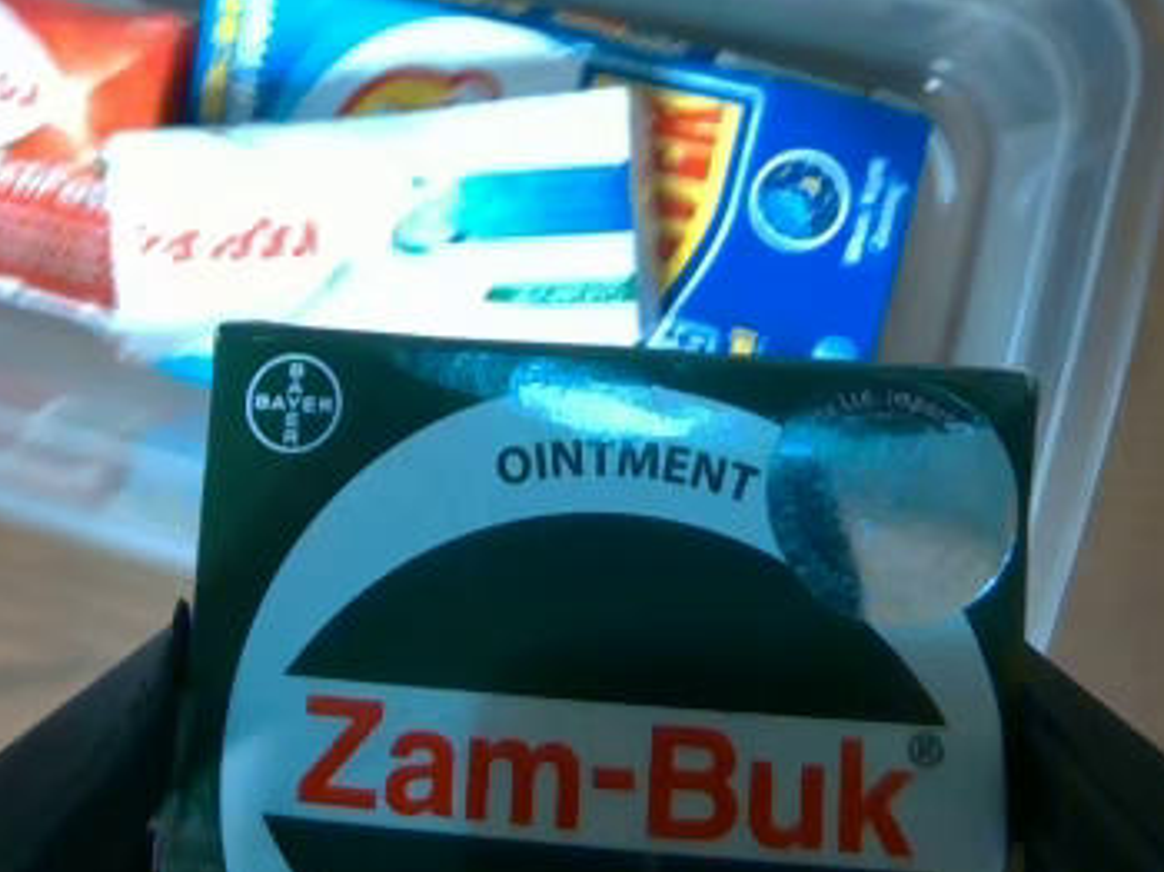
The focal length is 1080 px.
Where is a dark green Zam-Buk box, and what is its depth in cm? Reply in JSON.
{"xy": [610, 627], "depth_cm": 7.6}
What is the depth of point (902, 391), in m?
0.08
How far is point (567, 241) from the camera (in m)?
0.22
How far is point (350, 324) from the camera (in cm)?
23.3
